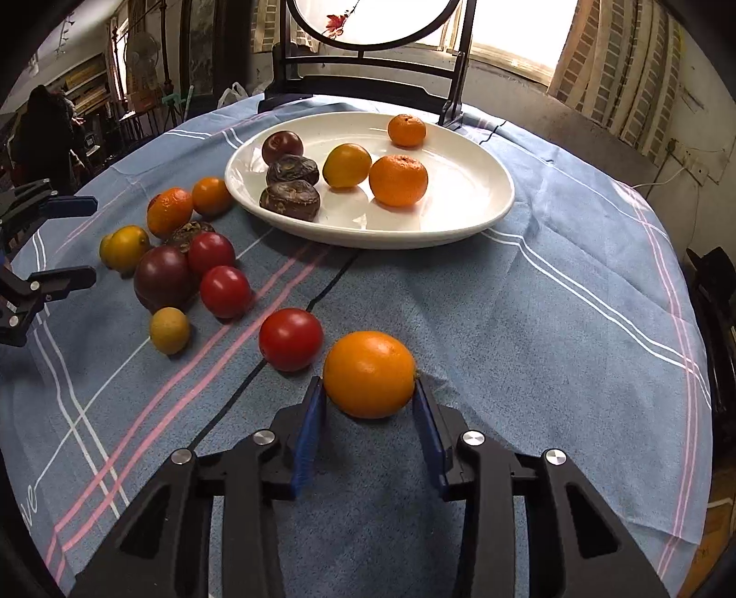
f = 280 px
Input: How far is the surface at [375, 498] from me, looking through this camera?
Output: 100 mm
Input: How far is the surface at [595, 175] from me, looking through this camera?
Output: 380 mm
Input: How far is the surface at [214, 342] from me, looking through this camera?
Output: 139 mm
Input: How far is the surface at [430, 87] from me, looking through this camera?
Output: 834 mm
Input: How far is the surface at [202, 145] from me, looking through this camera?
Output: 270 mm
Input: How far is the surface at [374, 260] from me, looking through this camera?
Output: 177 mm
